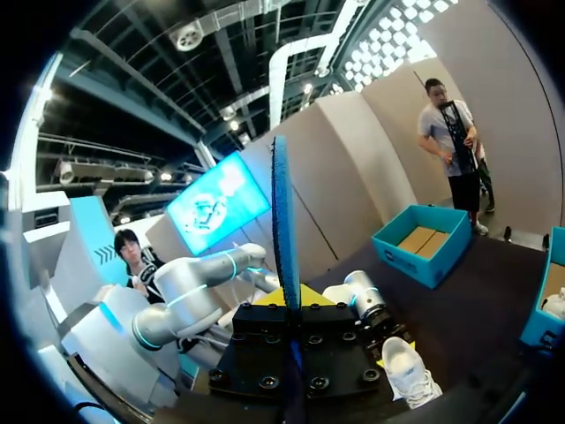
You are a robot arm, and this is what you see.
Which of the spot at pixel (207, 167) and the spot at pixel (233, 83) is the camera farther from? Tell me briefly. The spot at pixel (207, 167), I'd say.
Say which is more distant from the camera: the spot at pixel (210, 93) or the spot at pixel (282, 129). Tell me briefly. The more distant is the spot at pixel (210, 93).
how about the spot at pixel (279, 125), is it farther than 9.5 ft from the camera No
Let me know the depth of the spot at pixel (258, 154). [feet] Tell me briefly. 6.4 ft from the camera.
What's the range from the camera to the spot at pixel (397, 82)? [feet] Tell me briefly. Its depth is about 4.8 ft.
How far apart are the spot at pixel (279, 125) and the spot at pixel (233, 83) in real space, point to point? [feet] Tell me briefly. Looks like 14.1 ft.
